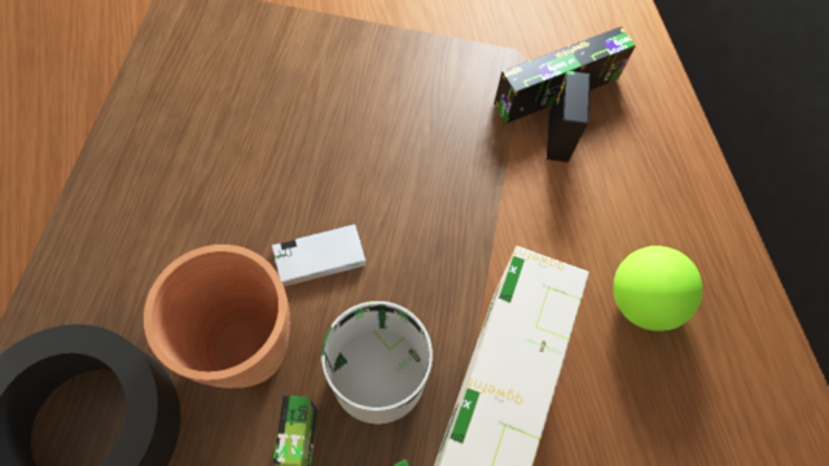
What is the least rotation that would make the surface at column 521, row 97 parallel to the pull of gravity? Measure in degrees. 1 deg
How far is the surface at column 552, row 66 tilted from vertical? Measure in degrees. 90 deg
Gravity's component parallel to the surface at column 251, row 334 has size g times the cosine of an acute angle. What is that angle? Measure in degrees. 90 deg
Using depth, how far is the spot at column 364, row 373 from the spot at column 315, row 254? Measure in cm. 9.1 centimetres
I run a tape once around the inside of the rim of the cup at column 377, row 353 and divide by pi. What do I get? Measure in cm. 6.2 centimetres
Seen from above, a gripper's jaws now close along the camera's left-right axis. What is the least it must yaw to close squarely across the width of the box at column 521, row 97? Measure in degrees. 60 deg
